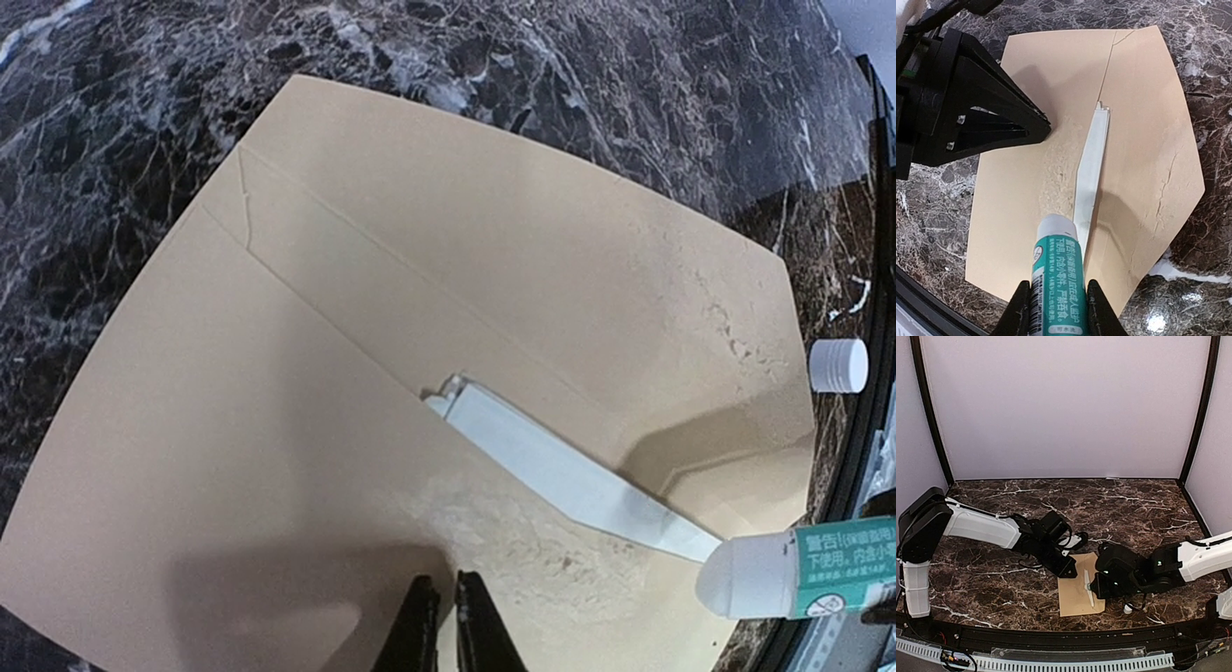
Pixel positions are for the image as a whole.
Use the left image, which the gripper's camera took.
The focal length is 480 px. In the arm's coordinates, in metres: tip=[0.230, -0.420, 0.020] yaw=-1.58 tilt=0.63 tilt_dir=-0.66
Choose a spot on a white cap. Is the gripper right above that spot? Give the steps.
White cap: pixel (837, 366)
Spot straight below the gripper: (441, 585)
Error right in the image: about 0.177 m
Error up in the image: about 0.044 m
Image right, in the arm's axes = (cos(yaw), sin(yaw)) = (cos(-1.58), sin(-1.58)) = (-0.009, -1.000)
Image up, in the arm's axes = (-sin(yaw), cos(yaw)) = (1.000, -0.009)
Move = error right * image right + error up * image up = 0.177 * (-0.009, -1.000) + 0.044 * (1.000, -0.009) = (0.042, -0.177) m
Target = tip + move = (0.230, -0.420) + (0.042, -0.177) = (0.272, -0.597) m
Distance to move = sqrt(0.042^2 + (-0.177)^2) = 0.182 m
Lined up (within 0.02 m)? 0.182 >= 0.02, so no
